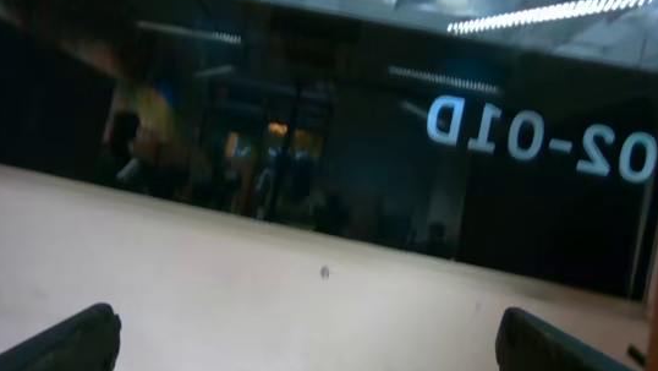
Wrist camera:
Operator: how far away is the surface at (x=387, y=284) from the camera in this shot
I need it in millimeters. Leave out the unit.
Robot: 721
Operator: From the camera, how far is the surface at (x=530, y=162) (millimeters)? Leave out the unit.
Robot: 744
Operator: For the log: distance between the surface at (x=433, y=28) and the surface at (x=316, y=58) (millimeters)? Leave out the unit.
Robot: 224
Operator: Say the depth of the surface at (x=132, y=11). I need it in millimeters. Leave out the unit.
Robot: 749
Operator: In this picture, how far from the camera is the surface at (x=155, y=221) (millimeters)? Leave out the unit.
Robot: 725
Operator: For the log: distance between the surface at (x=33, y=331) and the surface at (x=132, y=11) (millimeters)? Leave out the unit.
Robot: 642
